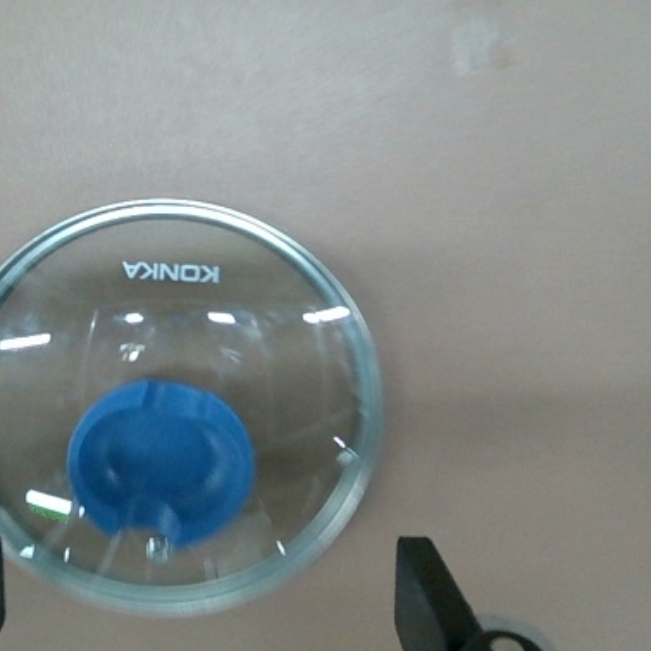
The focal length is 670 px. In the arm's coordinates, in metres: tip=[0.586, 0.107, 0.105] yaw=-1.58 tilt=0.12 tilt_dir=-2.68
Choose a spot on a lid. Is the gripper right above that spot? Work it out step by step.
Lid: at (164, 388)
Where the gripper would land: (204, 410)
Offset right in the image: about -0.015 m
Offset up in the image: about 0.007 m
Image right, in the arm's axes = (cos(yaw), sin(yaw)) = (cos(-1.58), sin(-1.58)) = (-0.009, -1.000)
Image up, in the arm's axes = (-sin(yaw), cos(yaw)) = (1.000, -0.009)
Move = offset right * image right + offset up * image up = -0.015 * (-0.009, -1.000) + 0.007 * (1.000, -0.009) = (0.007, 0.015) m
Goal = tip + move = (0.586, 0.107) + (0.007, 0.015) = (0.593, 0.122) m
Distance to move = sqrt(0.007^2 + 0.015^2) = 0.017 m
Lined up (within 0.02 m)? 0.017 < 0.02, so yes
